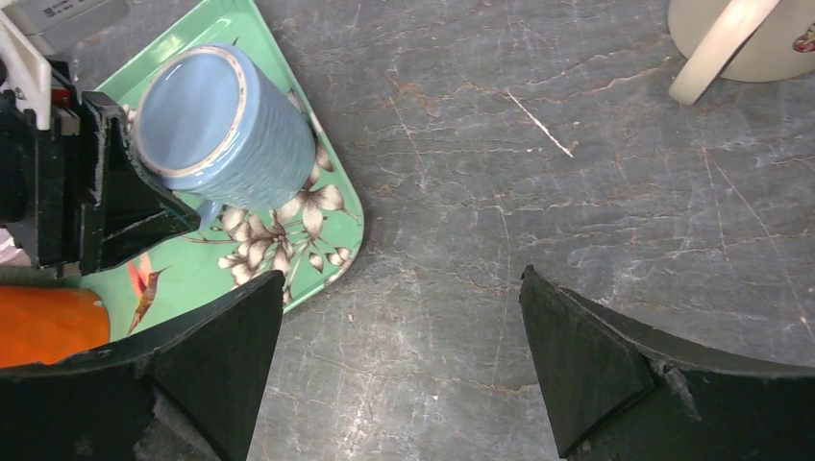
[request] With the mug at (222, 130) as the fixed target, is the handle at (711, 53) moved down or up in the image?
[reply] Down.
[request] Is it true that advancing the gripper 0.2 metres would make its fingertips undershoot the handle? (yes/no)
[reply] No.
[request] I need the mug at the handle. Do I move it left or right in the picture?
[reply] Right.
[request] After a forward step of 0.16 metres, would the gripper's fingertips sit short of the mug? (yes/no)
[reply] No.
